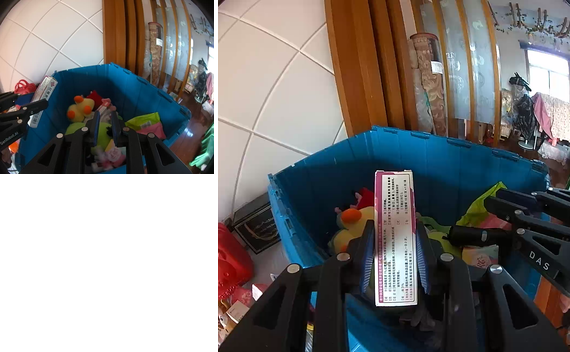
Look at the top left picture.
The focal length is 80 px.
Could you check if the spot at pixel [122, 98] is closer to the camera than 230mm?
no
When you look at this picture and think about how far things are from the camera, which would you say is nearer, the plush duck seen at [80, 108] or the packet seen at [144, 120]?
the packet
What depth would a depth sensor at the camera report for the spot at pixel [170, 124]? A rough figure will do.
about 168mm
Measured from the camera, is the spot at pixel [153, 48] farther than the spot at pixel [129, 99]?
yes
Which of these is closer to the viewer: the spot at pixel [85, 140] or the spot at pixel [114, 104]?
the spot at pixel [85, 140]
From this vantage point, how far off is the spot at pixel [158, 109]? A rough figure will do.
about 220mm
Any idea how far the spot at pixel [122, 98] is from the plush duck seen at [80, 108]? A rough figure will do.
about 228mm
